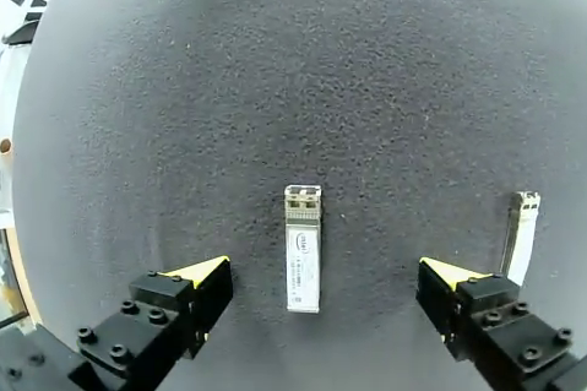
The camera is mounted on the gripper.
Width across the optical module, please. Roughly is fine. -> 14 mm
